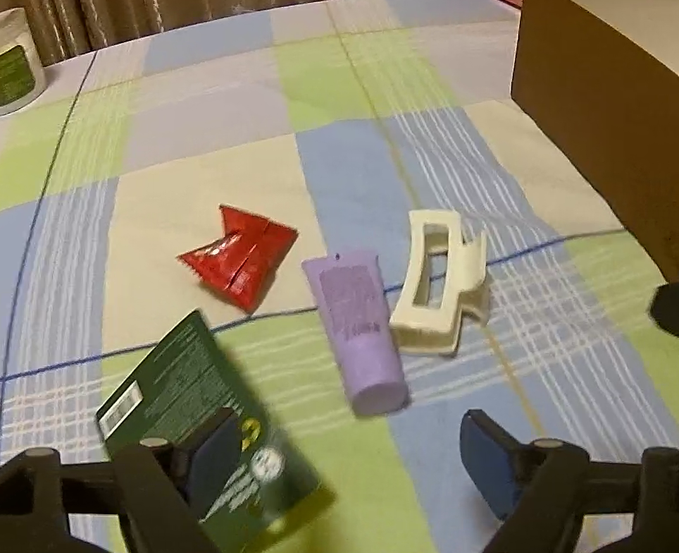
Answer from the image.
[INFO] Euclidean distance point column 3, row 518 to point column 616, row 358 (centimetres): 28.2
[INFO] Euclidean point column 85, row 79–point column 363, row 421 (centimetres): 48.8
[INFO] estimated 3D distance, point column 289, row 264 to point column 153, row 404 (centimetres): 12.1
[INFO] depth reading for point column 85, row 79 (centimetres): 50.7
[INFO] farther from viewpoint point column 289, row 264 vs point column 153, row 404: point column 289, row 264
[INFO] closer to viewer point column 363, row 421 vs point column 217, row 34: point column 363, row 421
